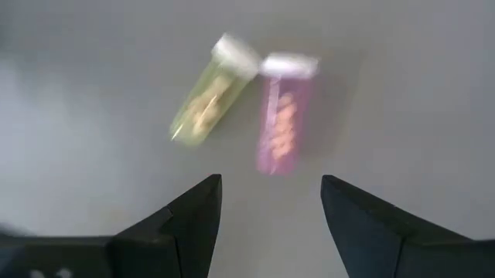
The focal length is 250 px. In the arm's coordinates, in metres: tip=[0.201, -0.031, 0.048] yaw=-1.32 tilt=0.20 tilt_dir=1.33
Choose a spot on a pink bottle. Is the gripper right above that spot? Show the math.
Pink bottle: at (282, 123)
Spot straight below the gripper: (281, 147)
Offset right in the image ≈ 0.000 m
Offset up in the image ≈ 0.017 m
Image right, in the arm's axes = (cos(yaw), sin(yaw)) = (cos(-1.32), sin(-1.32)) = (0.248, -0.969)
Image up, in the arm's axes = (-sin(yaw), cos(yaw)) = (0.969, 0.248)
Move = offset right × image right + offset up × image up = 0.000 × (0.248, -0.969) + 0.017 × (0.969, 0.248) = (0.016, 0.004) m
Goal = tip + move = (0.201, -0.031) + (0.016, 0.004) = (0.217, -0.027) m
Distance to move = √(0.016² + 0.004²) = 0.016 m
Lined up (within 0.02 m)? 0.016 < 0.02, so yes
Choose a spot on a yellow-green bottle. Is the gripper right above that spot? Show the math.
Yellow-green bottle: at (209, 97)
Spot straight below the gripper: (281, 147)
Offset right in the image ≈ -0.044 m
Offset up in the image ≈ 0.034 m
Image right, in the arm's axes = (cos(yaw), sin(yaw)) = (cos(-1.32), sin(-1.32)) = (0.248, -0.969)
Image up, in the arm's axes = (-sin(yaw), cos(yaw)) = (0.969, 0.248)
Move = offset right × image right + offset up × image up = -0.044 × (0.248, -0.969) + 0.034 × (0.969, 0.248) = (0.022, 0.051) m
Goal = tip + move = (0.201, -0.031) + (0.022, 0.051) = (0.223, 0.020) m
Distance to move = √(0.022² + 0.051²) = 0.056 m
Lined up (within 0.02 m)? 0.056 ≥ 0.02, so no
